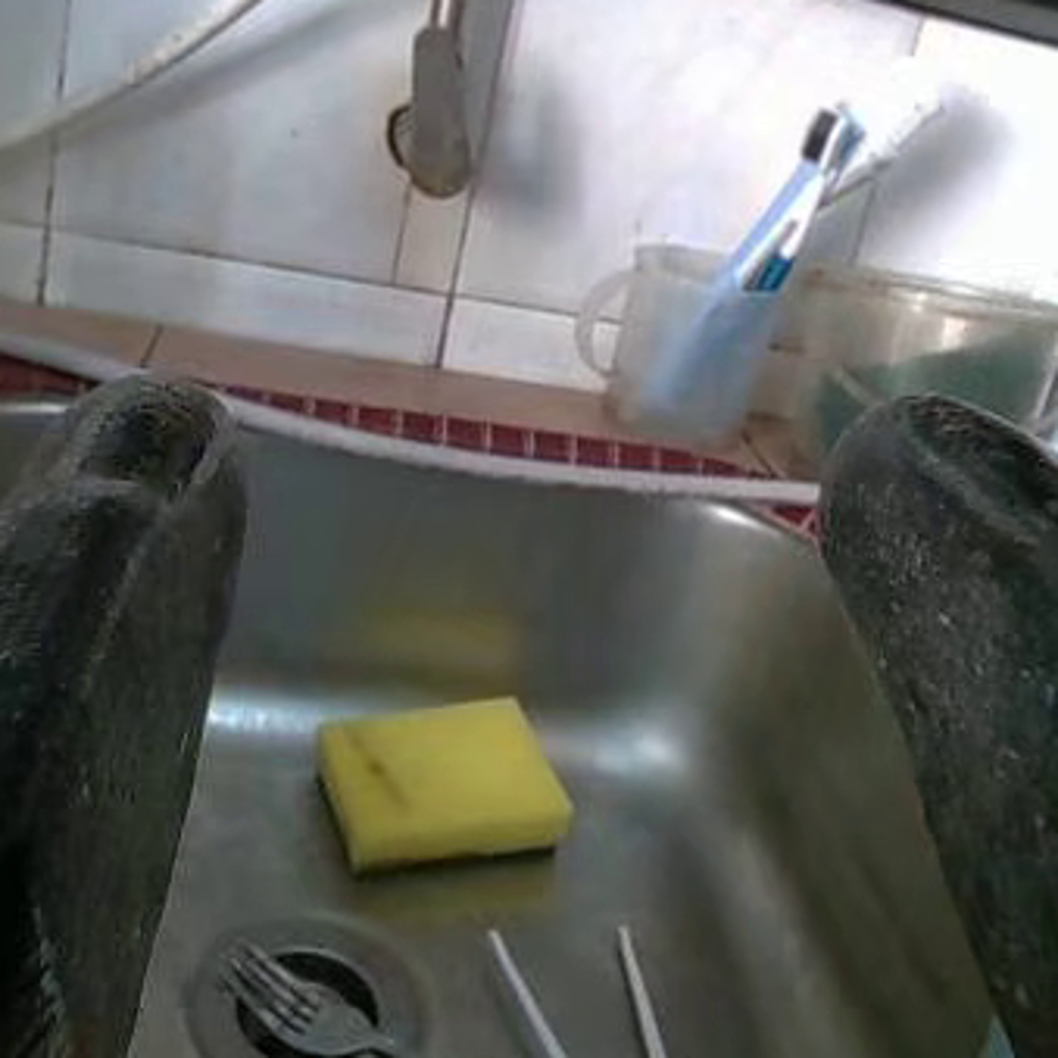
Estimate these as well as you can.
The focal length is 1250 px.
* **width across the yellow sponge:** 6 cm
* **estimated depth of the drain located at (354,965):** 46 cm
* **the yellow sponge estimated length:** 10 cm
